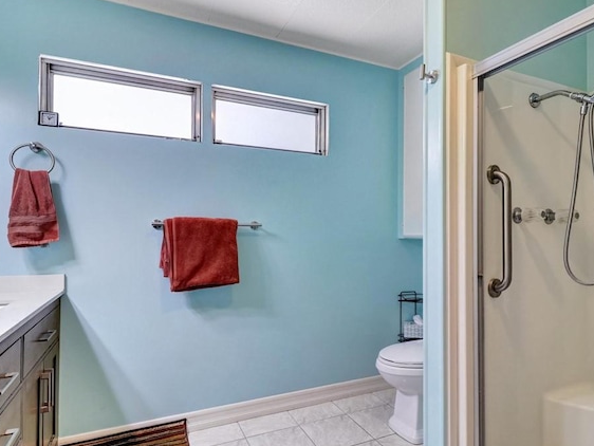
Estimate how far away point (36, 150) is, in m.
1.842
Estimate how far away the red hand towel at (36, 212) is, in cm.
177.8
